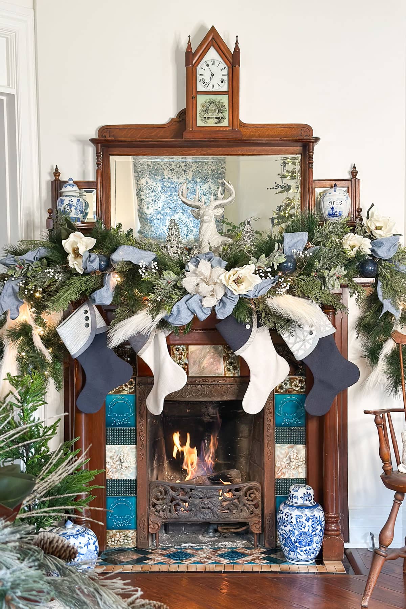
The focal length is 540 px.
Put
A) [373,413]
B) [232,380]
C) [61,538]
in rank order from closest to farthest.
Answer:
[61,538], [373,413], [232,380]

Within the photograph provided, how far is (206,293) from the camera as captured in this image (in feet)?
7.18

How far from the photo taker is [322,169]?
270cm

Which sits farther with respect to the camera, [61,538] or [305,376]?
[305,376]

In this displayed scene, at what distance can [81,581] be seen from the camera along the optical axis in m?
0.69

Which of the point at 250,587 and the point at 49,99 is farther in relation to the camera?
the point at 49,99

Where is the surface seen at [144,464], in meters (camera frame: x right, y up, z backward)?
(-0.29, -0.78, -2.63)

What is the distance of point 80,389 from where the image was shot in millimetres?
2555

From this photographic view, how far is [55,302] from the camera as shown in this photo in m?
2.25

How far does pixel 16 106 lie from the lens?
2.70m

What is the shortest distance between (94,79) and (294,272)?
141 cm

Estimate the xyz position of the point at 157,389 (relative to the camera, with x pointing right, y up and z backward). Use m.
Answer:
(-0.21, -0.39, -2.45)

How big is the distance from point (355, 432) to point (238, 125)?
1622mm

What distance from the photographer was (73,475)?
1.71m

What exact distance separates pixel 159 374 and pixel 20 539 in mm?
1693

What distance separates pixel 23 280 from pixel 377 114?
188 cm

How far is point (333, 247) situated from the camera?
2287 mm

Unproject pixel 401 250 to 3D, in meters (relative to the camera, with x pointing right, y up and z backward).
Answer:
(0.88, 0.24, -2.40)

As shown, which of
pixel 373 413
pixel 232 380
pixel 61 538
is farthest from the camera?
pixel 232 380

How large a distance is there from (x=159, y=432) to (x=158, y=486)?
26cm

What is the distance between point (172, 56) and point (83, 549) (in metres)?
2.31

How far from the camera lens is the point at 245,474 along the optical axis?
2748 mm
